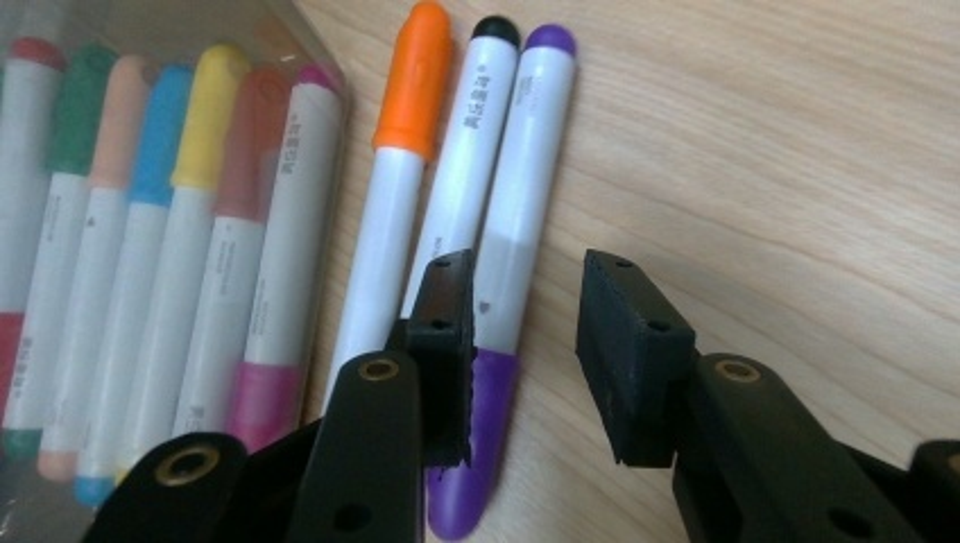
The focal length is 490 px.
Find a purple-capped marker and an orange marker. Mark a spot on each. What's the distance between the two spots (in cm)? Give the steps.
Purple-capped marker: pixel (460, 485), depth ~ 11.8 cm
Orange marker: pixel (404, 136), depth ~ 13.7 cm
Difference in the image plane ~ 9.1 cm
Depth difference = 13.7 - 11.8 = 1.9 cm
Total distance = sqrt(difference in the image plane**2 + depth difference**2) = sqrt(9.1**2 + 1.9**2) = 9.3 cm
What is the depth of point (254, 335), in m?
0.134
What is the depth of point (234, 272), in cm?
13.8
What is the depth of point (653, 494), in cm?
12.0
